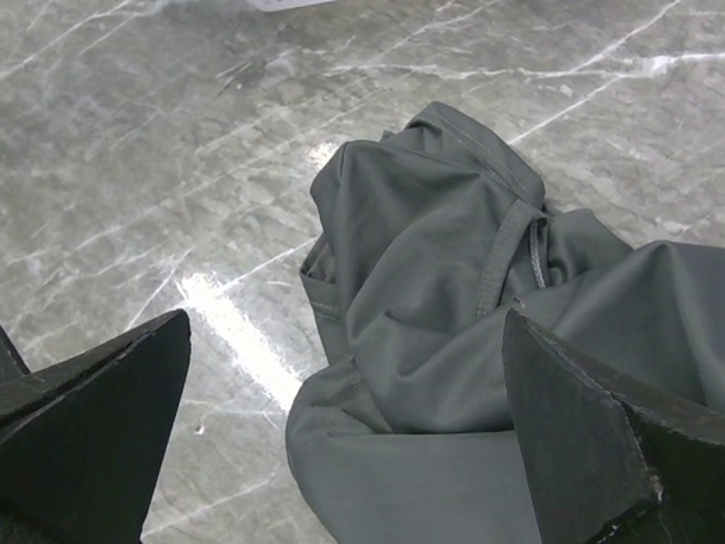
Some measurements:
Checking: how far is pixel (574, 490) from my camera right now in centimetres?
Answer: Roughly 9.8 centimeters.
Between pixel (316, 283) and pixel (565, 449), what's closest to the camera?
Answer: Pixel (565, 449), by the look of it.
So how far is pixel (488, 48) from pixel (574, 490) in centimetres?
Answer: About 32.6 centimeters, straight-line.
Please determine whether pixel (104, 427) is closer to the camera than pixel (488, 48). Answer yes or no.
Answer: Yes.
